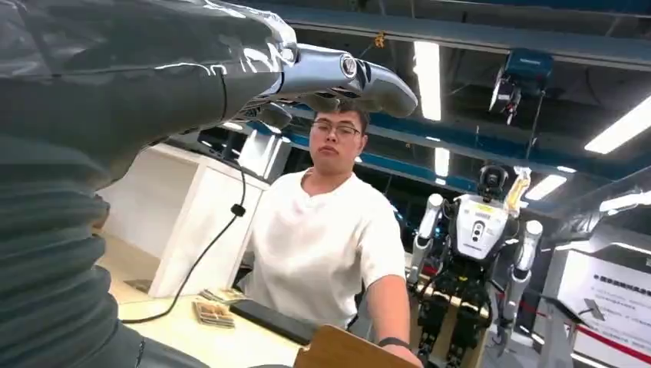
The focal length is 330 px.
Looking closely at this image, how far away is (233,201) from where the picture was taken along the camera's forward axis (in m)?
0.613

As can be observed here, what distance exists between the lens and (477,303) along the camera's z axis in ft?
6.115
